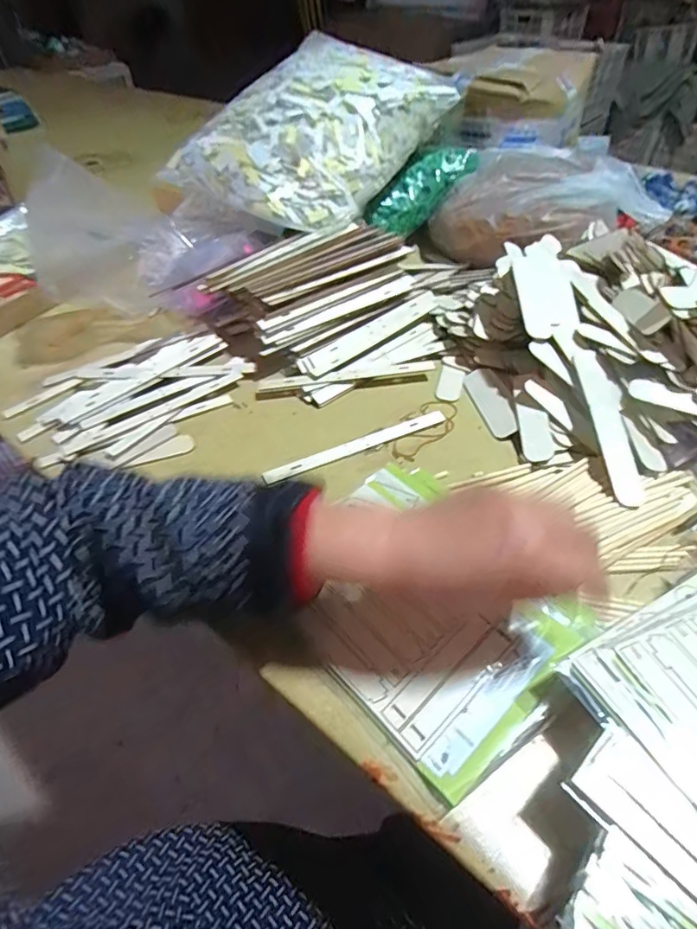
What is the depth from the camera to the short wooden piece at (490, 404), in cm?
53.4
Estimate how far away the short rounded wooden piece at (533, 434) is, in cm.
49.0
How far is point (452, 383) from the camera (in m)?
0.564
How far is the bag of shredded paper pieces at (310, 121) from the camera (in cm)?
66.2
